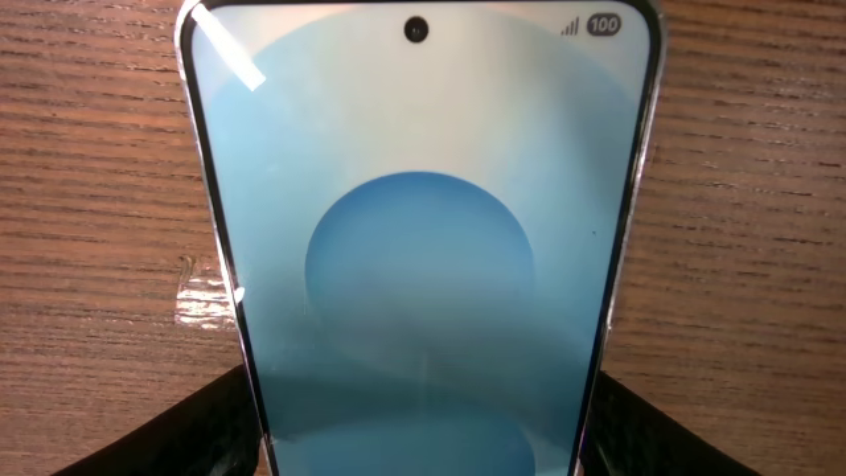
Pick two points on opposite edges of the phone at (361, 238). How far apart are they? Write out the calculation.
Physical span ≈ 6.9 cm
Edge pixels: (218, 238), (624, 238)
Span in pixels = 624 - 218 = 406 px
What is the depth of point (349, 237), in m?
0.073
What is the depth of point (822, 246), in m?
0.084
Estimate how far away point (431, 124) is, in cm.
6.5
